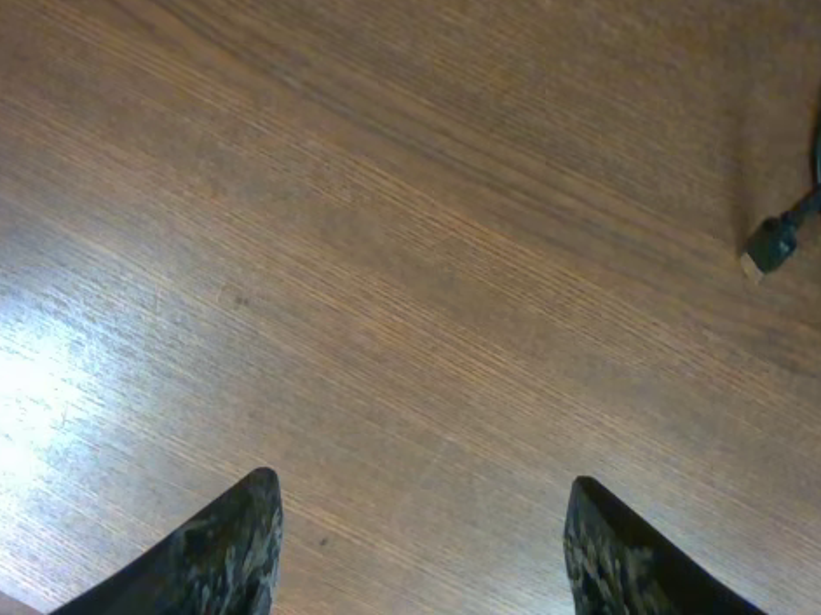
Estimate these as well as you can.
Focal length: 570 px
Operator: Give me the longest visible dimension of the plug at <773, 243>.
Robot: roughly 2.7 centimeters
Operator: What's the camera depth reading for the plug at <773, 243>?
Robot: roughly 24.1 centimeters
Operator: gripper aperture needed for the plug at <773, 243>?
Robot: roughly 1.8 centimeters
